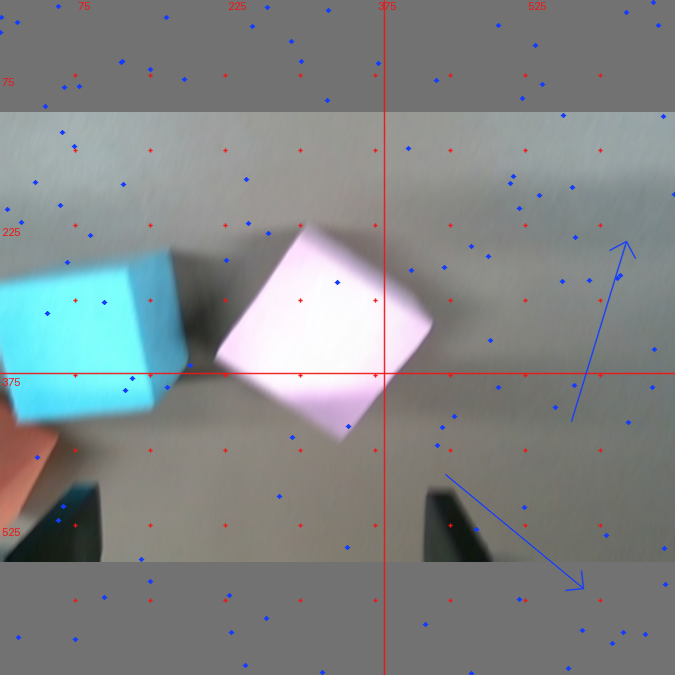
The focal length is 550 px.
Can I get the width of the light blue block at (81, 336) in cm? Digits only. 8.0
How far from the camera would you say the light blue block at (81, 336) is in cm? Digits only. 22.4
